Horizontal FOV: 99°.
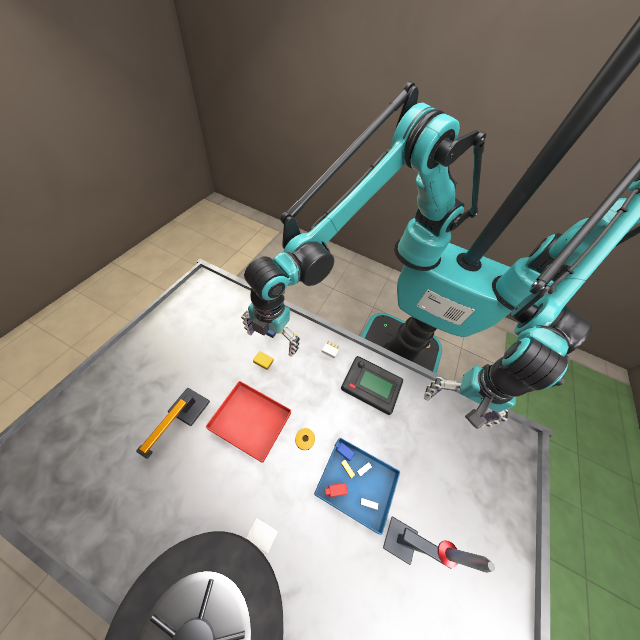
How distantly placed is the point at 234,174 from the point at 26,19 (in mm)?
1305

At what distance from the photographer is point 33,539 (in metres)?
0.583

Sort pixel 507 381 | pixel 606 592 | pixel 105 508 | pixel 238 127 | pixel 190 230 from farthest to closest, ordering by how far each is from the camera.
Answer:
pixel 190 230 → pixel 238 127 → pixel 606 592 → pixel 105 508 → pixel 507 381

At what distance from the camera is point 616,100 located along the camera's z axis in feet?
3.791

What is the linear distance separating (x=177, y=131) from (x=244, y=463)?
7.755 ft

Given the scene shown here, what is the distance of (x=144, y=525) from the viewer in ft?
2.039

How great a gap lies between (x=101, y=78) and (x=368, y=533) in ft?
7.888

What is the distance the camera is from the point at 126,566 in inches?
22.89

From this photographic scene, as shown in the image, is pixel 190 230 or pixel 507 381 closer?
pixel 507 381

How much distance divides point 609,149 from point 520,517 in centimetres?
163.5

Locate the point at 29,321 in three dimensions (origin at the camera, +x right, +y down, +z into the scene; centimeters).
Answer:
(-178.5, 0.9, 167.9)

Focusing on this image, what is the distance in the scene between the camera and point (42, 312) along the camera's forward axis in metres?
1.722

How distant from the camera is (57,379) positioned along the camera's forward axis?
4.954 feet

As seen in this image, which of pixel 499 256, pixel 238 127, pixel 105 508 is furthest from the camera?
pixel 238 127

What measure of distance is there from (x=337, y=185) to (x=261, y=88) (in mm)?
757

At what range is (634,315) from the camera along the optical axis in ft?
5.657

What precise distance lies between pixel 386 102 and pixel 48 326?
239.2 cm

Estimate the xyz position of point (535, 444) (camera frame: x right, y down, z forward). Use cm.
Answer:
(65.4, 37.8, 83.0)

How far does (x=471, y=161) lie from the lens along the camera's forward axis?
153.7 centimetres

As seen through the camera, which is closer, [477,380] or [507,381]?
[507,381]

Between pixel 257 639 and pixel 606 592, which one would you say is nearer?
pixel 257 639

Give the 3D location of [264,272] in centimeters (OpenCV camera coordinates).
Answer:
(-10.0, -8.6, 49.4)

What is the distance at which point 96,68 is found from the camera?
4.776 ft
